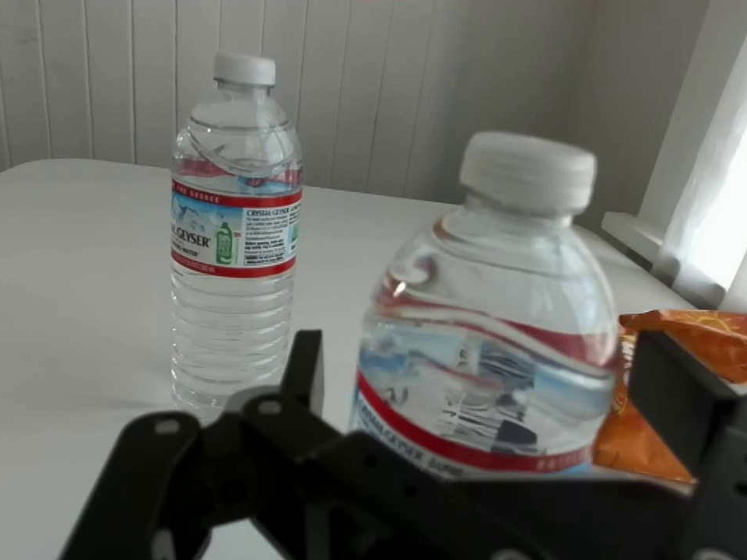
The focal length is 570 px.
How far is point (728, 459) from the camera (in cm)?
9.2
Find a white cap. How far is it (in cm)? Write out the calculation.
Position in the image: (527, 170)
Edges: (463, 160), (593, 189)
Size in the image = sqrt((593 - 463)^2 + (189 - 160)^2) = 133 px
Physical size ≈ 2.8 cm
Depth = focal length * physical size / size in the image = 570 * 2.8 / 133 = 12.0 cm
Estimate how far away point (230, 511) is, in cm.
11.5
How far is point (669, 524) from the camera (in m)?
0.082
